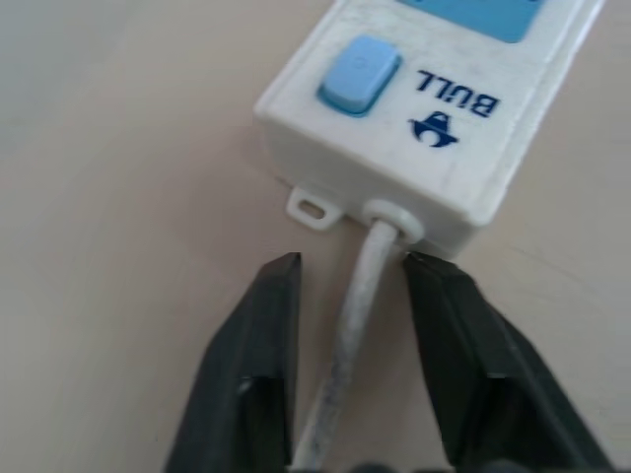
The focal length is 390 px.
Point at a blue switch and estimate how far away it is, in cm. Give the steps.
Position in the image: (360, 73)
Endpoints: (334, 57), (382, 89)
Span in the image = sqrt((382 - 334)^2 + (89 - 57)^2) = 58 px
True span ≈ 1.5 cm
Distance from the camera = focal length * true span / span in the image = 390 * 1.5 / 58 = 10.1 cm
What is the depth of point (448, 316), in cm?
7.8
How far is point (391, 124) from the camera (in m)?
0.09
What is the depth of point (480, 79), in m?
0.09
